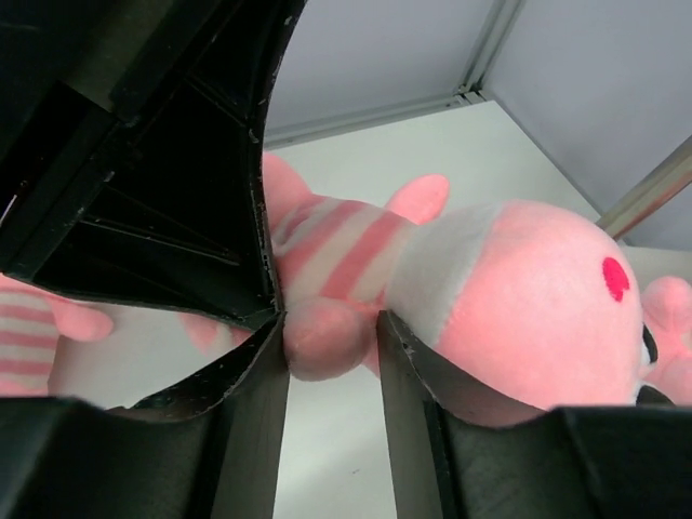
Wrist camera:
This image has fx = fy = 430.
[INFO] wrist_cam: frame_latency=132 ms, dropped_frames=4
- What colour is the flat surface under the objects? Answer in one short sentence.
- The surface is white.
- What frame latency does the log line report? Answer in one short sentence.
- The log reports a frame latency of 132 ms.
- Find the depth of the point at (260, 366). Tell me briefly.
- 9.6 centimeters from the camera.
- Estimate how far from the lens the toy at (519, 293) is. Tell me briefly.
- Somewhere near 11.3 centimeters.
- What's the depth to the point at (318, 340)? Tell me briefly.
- Close to 12.6 centimeters.
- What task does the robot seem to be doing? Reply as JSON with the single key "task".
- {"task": "picking up a plush toy"}
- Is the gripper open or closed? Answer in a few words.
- Partly open, around a toy
